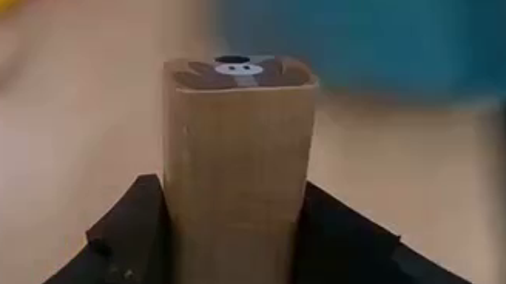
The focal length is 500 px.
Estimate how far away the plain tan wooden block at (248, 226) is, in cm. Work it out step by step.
True span ≈ 2.1 cm
Endpoints: (173, 226), (295, 226)
Apparent span = 295 − 173 = 122 px
Distance from the camera = focal length × true span ÷ apparent span = 500 × 2.1 ÷ 122 = 8.6 cm
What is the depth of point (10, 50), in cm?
23.3
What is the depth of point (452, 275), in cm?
6.6
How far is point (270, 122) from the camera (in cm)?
8.2
